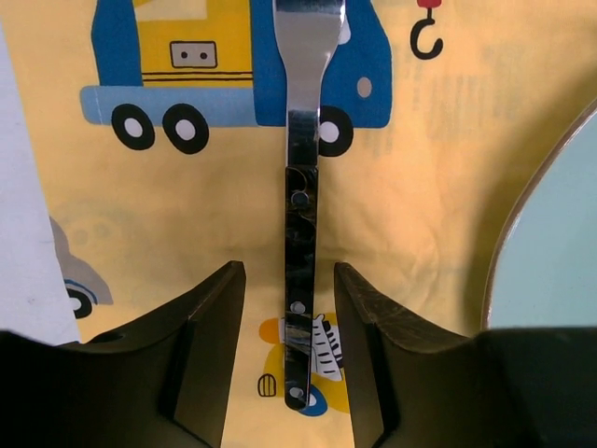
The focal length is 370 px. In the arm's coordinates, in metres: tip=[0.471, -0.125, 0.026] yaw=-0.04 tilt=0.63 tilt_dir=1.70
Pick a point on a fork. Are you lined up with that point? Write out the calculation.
Fork: pixel (308, 25)
Spot straight below the gripper: (286, 269)
Gap right in the image: about 0.008 m
Gap up in the image: about 0.089 m
Image right, in the arm's axes = (cos(yaw), sin(yaw)) = (cos(-0.04), sin(-0.04)) = (0.999, -0.040)
Image up, in the arm's axes = (-sin(yaw), cos(yaw)) = (0.040, 0.999)
Move = gap right * image right + gap up * image up = 0.008 * (0.999, -0.040) + 0.089 * (0.040, 0.999) = (0.012, 0.089) m
Target = tip + move = (0.471, -0.125) + (0.012, 0.089) = (0.483, -0.036) m
Length of the move = sqrt(0.012^2 + 0.089^2) = 0.090 m
Lined up (within 0.02 m)? 0.090 >= 0.02, so no
